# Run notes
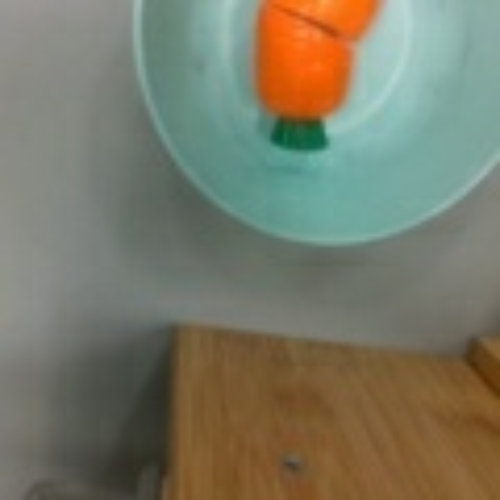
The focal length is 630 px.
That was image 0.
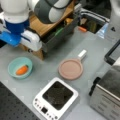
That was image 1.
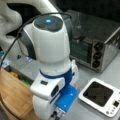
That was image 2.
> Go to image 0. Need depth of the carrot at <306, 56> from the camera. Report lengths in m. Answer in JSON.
{"answer_m": 0.208}
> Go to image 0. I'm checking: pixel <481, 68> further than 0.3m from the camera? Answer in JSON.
{"answer": false}
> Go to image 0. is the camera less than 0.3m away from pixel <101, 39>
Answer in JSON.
{"answer": true}
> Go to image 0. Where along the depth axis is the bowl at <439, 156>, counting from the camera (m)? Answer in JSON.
{"answer_m": 0.232}
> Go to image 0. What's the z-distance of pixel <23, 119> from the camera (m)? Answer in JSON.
{"answer_m": 0.235}
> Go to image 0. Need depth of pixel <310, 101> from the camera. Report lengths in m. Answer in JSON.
{"answer_m": 0.217}
